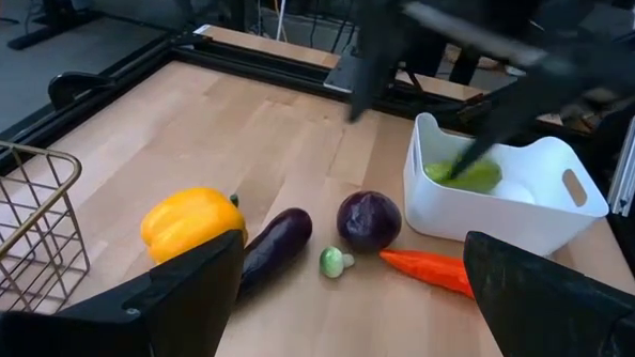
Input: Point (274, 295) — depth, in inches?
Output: 12.7
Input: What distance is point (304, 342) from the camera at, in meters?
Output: 0.294
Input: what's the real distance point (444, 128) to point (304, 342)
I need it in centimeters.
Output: 41.5
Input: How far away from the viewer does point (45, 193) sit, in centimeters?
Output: 37.8
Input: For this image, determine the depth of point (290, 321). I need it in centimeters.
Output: 30.6
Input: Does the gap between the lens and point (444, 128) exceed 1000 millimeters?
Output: no
